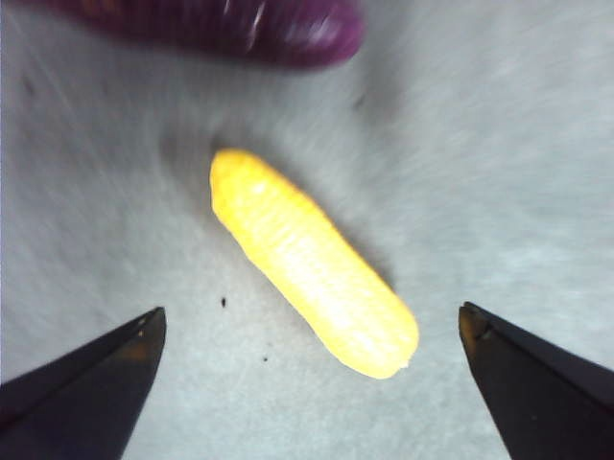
(1) does the dark purple eggplant fall within 200 mm of gripper tips
(A) Yes (B) No
Solution: (A) Yes
